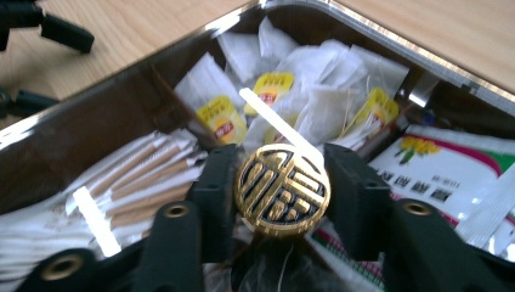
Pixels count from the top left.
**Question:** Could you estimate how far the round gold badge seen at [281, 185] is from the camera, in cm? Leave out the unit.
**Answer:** 8.8

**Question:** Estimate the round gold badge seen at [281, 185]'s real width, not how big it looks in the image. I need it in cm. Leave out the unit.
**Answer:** 3.1

